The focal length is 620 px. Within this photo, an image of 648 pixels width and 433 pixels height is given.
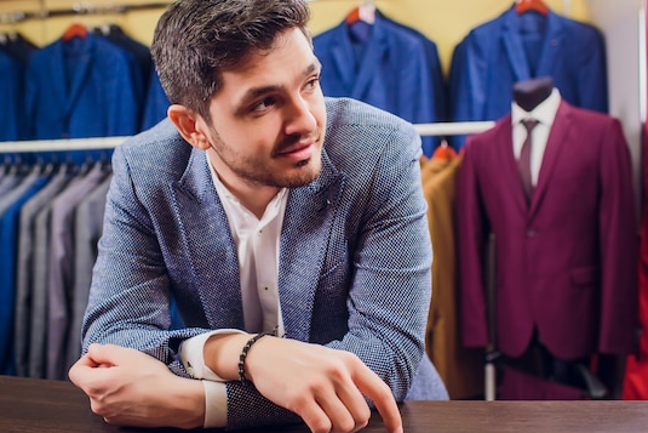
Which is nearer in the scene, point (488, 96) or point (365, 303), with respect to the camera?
point (365, 303)

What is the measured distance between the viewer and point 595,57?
8.02 feet

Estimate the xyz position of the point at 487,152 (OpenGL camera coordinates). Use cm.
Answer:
(56, 22, -216)

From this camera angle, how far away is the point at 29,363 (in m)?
2.37

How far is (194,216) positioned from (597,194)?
1.43 m

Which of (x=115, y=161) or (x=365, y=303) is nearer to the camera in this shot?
(x=365, y=303)

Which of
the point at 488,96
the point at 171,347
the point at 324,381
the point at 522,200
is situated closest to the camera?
the point at 324,381

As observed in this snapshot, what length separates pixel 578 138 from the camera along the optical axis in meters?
2.04

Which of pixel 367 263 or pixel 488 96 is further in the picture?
pixel 488 96

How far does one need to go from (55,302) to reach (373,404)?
1.79m

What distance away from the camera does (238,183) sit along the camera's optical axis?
119 centimetres

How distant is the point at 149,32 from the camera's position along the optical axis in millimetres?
3192

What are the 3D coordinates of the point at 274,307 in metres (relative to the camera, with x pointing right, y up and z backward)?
(-0.10, -0.18, -1.24)

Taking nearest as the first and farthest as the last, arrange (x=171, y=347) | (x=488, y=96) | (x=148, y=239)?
1. (x=171, y=347)
2. (x=148, y=239)
3. (x=488, y=96)

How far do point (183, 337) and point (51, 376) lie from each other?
160 cm

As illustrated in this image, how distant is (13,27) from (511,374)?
3035 millimetres

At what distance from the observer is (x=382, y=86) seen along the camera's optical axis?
260cm

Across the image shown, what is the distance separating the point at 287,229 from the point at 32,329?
5.38ft

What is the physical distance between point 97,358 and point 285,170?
404mm

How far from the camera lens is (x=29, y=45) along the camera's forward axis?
3204 mm

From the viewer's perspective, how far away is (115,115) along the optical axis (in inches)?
112

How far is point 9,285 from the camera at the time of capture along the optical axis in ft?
7.89

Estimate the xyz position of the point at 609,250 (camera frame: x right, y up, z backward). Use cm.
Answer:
(89, -11, -197)
